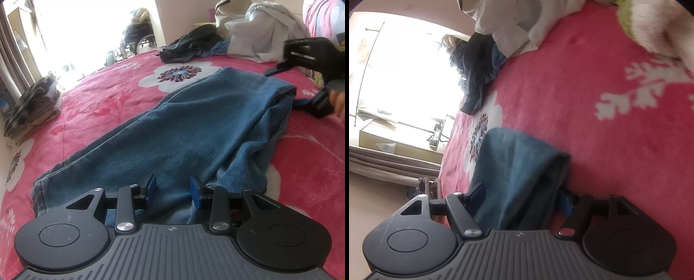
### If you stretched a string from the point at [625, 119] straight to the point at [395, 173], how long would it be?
196.2 centimetres

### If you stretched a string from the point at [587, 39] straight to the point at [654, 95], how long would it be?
11.8 centimetres

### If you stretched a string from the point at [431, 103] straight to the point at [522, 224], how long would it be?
303.8 centimetres

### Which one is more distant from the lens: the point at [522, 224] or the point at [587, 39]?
the point at [587, 39]

